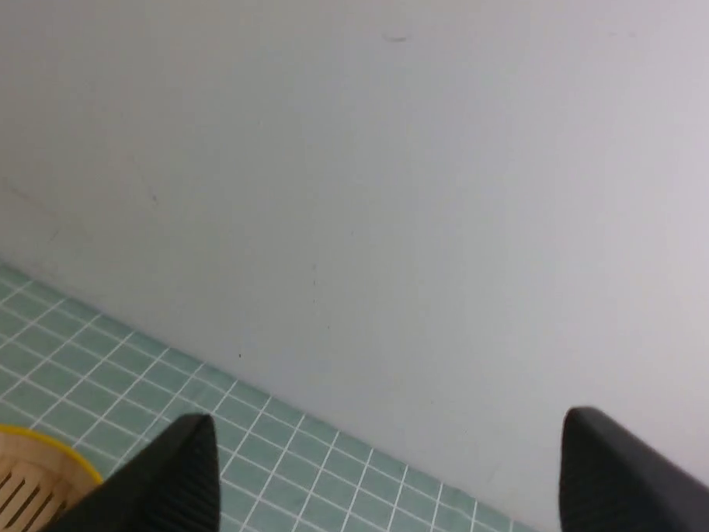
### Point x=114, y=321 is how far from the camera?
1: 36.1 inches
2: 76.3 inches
1: 36.1 inches

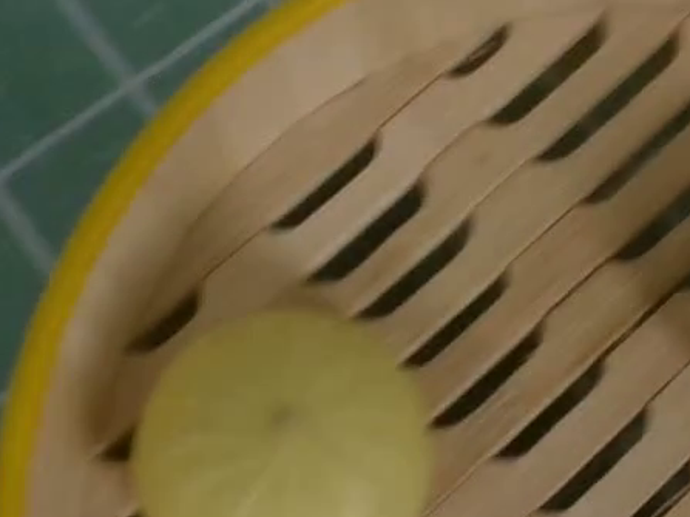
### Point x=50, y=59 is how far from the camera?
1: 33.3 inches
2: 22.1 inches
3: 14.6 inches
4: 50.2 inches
3: 14.6 inches

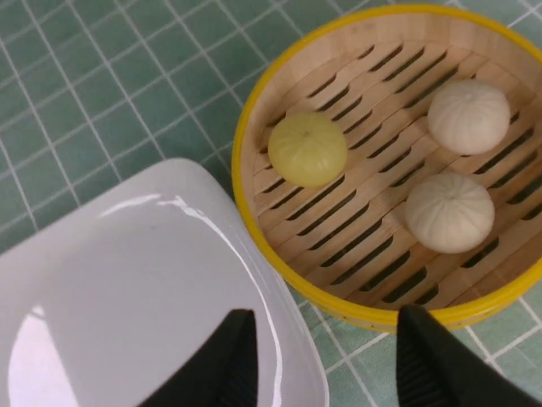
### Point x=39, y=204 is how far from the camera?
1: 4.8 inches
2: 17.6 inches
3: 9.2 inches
2: 17.6 inches

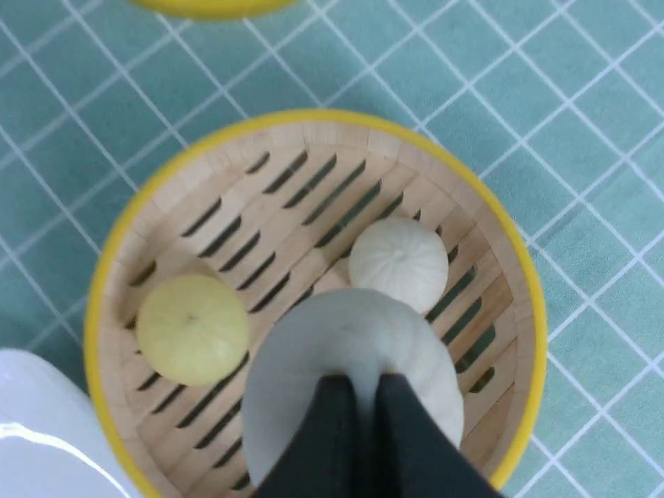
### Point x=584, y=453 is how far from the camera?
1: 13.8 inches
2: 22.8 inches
1: 13.8 inches

